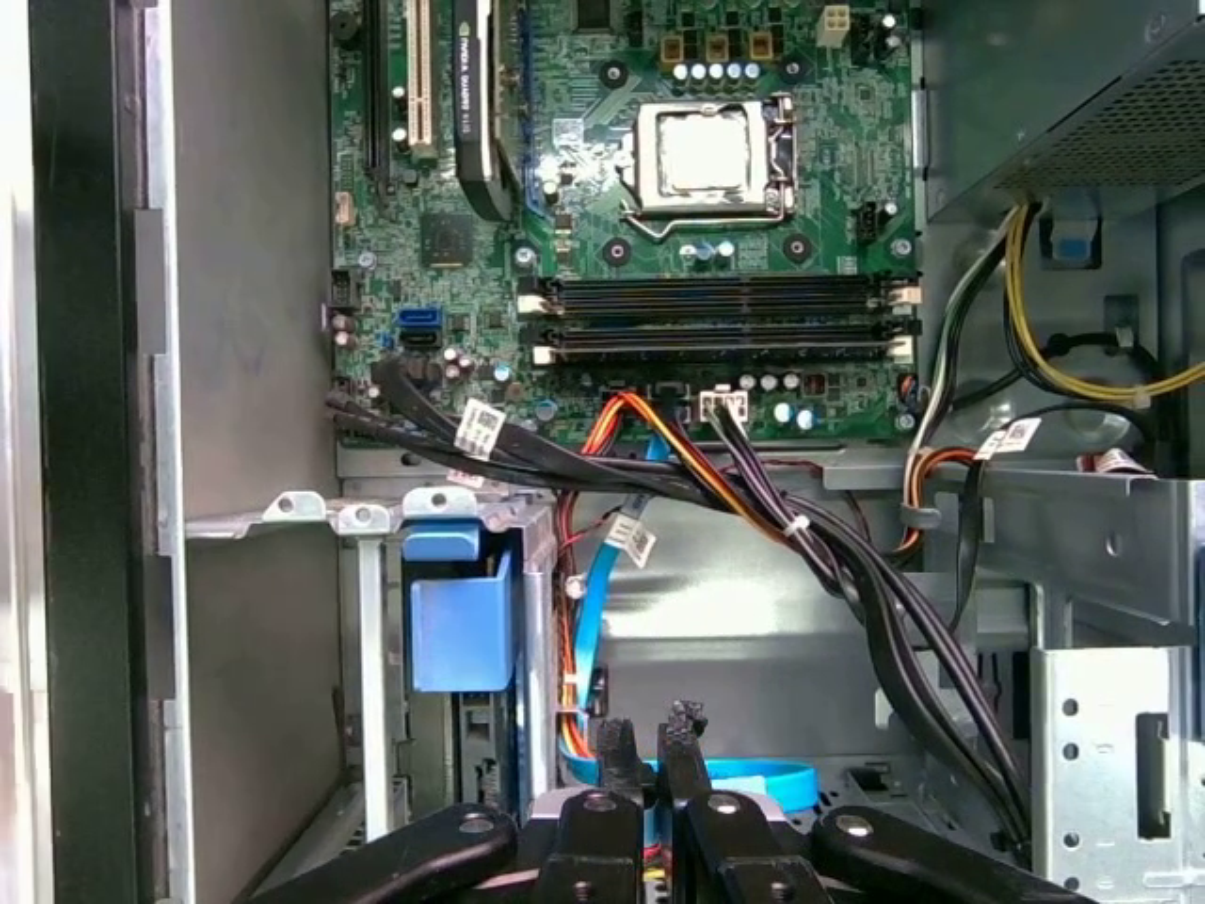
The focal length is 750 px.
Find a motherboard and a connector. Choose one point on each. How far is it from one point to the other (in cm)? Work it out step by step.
Motherboard: pixel (599, 198), depth ≈ 31.3 cm
Connector: pixel (838, 36), depth ≈ 30.5 cm
Offset across the image ≈ 11.8 cm
Depth offset = 31.3 − 30.5 = 0.8 cm
Total distance = √(offset across the image² + depth offset²) = √(11.8² + 0.8²) = 11.8 cm
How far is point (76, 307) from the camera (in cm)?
15.7
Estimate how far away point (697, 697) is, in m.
0.332
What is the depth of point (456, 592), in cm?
17.4
